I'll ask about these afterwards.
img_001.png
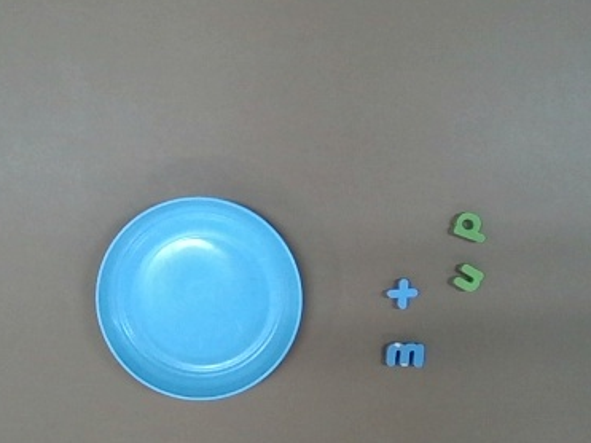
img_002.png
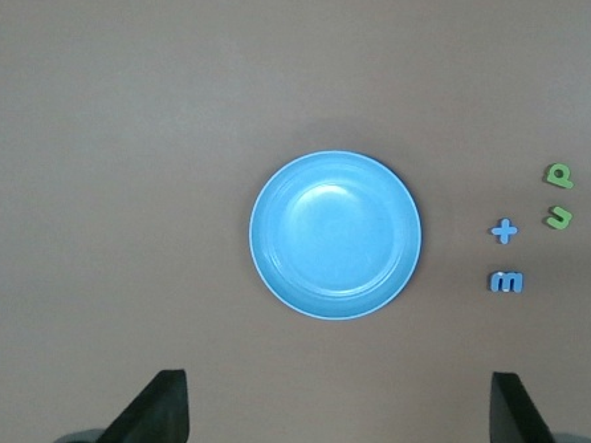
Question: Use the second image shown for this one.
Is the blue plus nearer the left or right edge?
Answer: right

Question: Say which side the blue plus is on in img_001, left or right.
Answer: right

